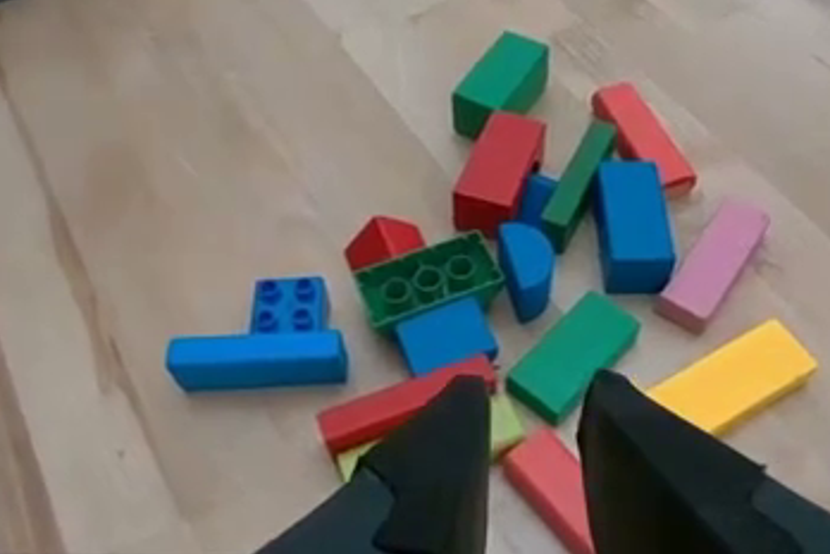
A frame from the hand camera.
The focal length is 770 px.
**Question:** In which direction, left or right, would the green block at column 590, row 337 need to slide to be horizontally centred in this wrist-camera image?
**Answer:** left

**Question:** Keeping the green block at column 590, row 337 where it is, which way must the small red toy block at column 387, row 237 be moved to reach it, right or left?
**Answer:** right

**Question:** Fingers open to 0.02 m. Is the small red plastic block at column 509, row 144 narrow enough for them?
**Answer:** nope

